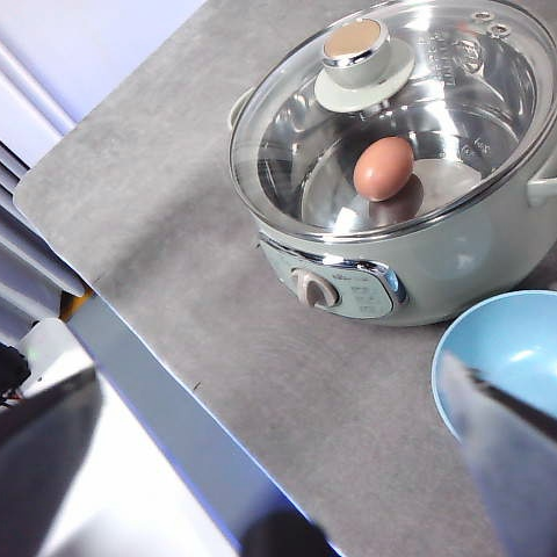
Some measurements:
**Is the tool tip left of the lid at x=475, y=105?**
Yep

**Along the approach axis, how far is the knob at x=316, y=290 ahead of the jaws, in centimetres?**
Roughly 23.3 centimetres

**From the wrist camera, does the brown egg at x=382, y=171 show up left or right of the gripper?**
Right

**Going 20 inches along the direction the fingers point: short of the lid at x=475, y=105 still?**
Nope

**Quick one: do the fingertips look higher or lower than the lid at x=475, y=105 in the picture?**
Lower

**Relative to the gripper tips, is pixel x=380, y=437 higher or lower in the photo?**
Lower

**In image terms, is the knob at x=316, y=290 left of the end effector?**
Nope

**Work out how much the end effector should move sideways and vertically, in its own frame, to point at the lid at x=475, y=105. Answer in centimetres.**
Right: 16.2 centimetres; up: 4.8 centimetres

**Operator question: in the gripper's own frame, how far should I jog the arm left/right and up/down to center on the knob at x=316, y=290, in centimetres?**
Right: 2.9 centimetres; down: 7.4 centimetres

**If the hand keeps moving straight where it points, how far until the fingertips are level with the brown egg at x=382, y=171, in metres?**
Roughly 0.303 metres

